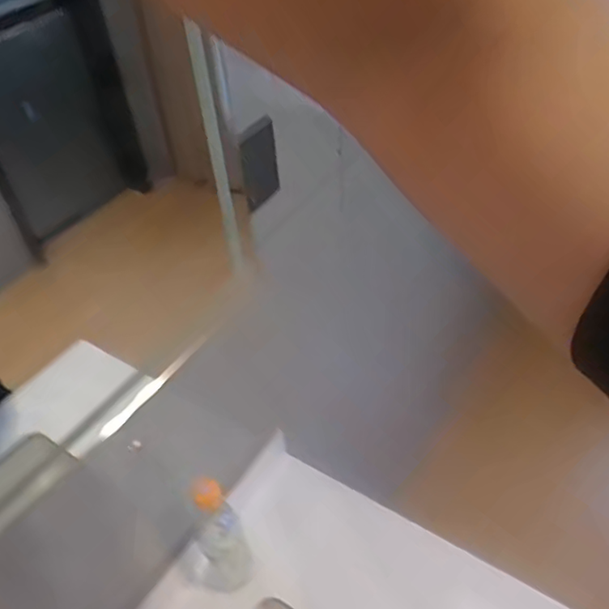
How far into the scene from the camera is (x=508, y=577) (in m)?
0.716

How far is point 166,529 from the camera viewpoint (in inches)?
29.14

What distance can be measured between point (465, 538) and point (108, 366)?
0.642 meters

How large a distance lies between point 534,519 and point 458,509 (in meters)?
0.095

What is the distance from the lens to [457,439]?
0.661m

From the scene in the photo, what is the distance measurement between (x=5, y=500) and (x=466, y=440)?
725 mm

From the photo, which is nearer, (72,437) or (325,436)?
(325,436)

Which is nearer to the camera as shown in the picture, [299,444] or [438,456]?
[438,456]

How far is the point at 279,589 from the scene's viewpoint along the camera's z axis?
0.729m

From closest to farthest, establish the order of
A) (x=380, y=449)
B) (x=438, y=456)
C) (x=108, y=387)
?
(x=438, y=456), (x=380, y=449), (x=108, y=387)

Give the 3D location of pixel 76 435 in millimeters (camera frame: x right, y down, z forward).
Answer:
(-369, 212, 930)

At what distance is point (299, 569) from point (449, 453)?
9.75 inches

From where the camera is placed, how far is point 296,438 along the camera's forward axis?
859mm

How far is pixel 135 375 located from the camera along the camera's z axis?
99.4cm

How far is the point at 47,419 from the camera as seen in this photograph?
0.933m

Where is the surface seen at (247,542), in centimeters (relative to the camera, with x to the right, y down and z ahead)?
(-7.5, 31.2, 75.0)

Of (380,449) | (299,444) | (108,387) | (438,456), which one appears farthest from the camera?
(108,387)

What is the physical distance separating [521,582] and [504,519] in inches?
4.05

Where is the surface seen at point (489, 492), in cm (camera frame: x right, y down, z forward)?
(21.7, 22.1, 67.3)

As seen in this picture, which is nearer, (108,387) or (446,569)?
(446,569)

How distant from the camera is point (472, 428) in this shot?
638mm

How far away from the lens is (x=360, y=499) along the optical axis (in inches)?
31.44

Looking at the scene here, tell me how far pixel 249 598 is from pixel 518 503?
0.358 meters
